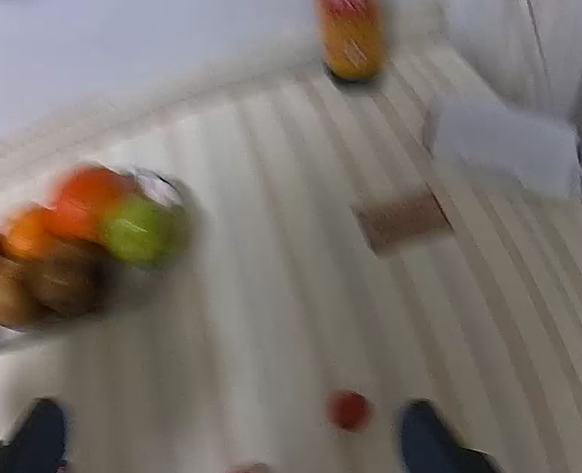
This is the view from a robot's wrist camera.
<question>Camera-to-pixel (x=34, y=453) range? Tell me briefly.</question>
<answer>In this image, the depth of pixel (x=34, y=453) is roughly 3.1 in.</answer>
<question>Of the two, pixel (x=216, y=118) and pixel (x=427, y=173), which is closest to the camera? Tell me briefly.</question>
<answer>Comparing pixel (x=216, y=118) and pixel (x=427, y=173), the smaller distance from the camera belongs to pixel (x=427, y=173).</answer>
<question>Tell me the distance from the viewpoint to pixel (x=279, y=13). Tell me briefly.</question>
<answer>The estimated depth of pixel (x=279, y=13) from the camera is 18.0 in.</answer>
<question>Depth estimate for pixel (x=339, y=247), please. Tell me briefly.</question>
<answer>Relative to the camera, pixel (x=339, y=247) sits at a depth of 14.7 in.</answer>
